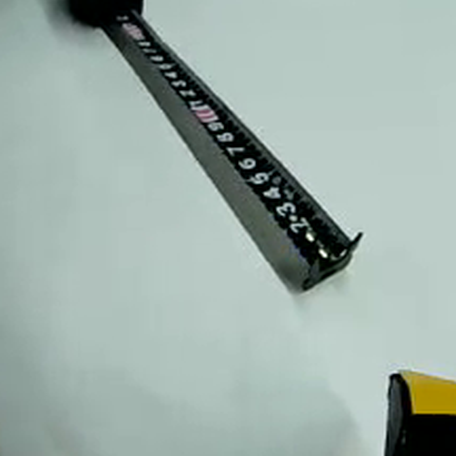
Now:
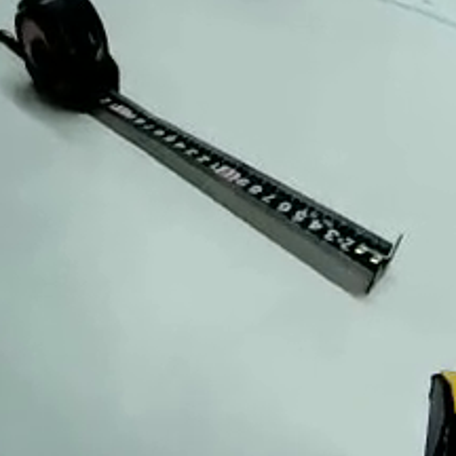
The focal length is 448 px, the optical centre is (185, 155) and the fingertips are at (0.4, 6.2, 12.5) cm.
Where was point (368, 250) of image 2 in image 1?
[318, 240]
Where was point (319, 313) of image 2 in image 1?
[248, 300]
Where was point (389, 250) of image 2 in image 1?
[343, 247]
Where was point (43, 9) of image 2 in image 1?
out of view
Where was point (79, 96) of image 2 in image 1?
[97, 9]
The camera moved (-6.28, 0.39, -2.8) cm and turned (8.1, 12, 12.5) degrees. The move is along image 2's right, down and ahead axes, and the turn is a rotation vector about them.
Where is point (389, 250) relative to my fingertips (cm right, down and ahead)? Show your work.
Match in image 1: (343, 247)
Lens distortion: too large to triangulate
Depth ≈ 20.2 cm
Right of the camera ≈ 10.1 cm
Down from the camera ≈ 4.7 cm
Offset = (right, down, depth) - fingertips = (10.1, 4.7, 20.2) - (0.4, 6.2, 12.5) = (9.7, -1.5, 7.7) cm
Between the fingers? no
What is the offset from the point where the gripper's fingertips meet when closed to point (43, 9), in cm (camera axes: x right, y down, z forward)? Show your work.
Match in image 1: out of view, so can't triangulate
Depth ≈ 29.7 cm
Right of the camera ≈ -10.2 cm
Down from the camera ≈ -10.5 cm
Offset = (right, down, depth) - fingertips = (-10.2, -10.5, 29.7) - (0.4, 6.2, 12.5) = (-10.6, -16.7, 17.2) cm
Between the fingers? no
